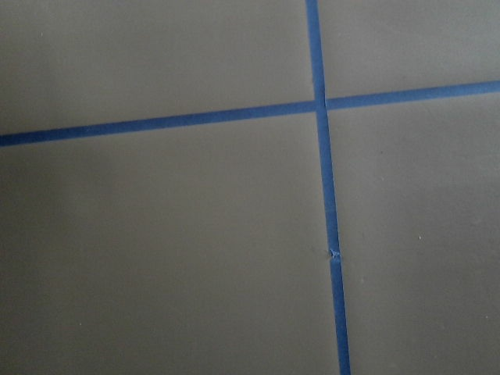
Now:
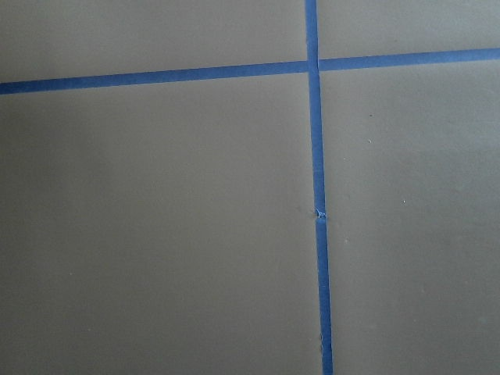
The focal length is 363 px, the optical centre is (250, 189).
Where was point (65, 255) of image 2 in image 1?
[74, 306]
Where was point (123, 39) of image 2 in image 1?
[126, 86]
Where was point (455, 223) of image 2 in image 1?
[473, 258]
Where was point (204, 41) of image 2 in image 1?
[209, 84]
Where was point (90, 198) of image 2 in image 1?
[98, 247]
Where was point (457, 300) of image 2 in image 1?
[477, 335]
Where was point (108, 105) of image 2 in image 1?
[114, 153]
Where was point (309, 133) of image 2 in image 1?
[320, 173]
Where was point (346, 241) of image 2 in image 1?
[362, 280]
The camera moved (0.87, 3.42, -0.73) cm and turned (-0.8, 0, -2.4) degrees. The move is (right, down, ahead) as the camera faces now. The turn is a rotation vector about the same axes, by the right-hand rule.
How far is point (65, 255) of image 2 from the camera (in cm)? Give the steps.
Match in image 1: (74, 306)
Lens distortion: small
With the camera's turn undone = (74, 306) rotated by (0.8, 0, 2.4) degrees = (70, 293)
Shift in y = 293 - 255 = 38 px
Pixels from centre = 293 - 189 = 104 px
Depth = (focal length * move down - pixels from centre * move ahead) / shift = (363 * 3.42 - 104 * (-0.73)) / 38 = (1241.46 - (-75.92)) / 38 = 1317.38 / 38 = 34.7 cm
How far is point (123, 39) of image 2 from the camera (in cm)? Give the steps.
Match in image 1: (126, 86)
Lens distortion: small
With the camera's turn undone = (126, 86) rotated by (0.8, 0, 2.4) degrees = (130, 75)
Shift in y = 75 - 39 = 36 px
Pixels from centre = 75 - 189 = -114 px
Depth = (focal length * move down - pixels from centre * move ahead) / shift = (363 * 3.42 - (-114) * (-0.73)) / 36 = (1241.46 - 83.22) / 36 = 1158.24 / 36 = 32.2 cm
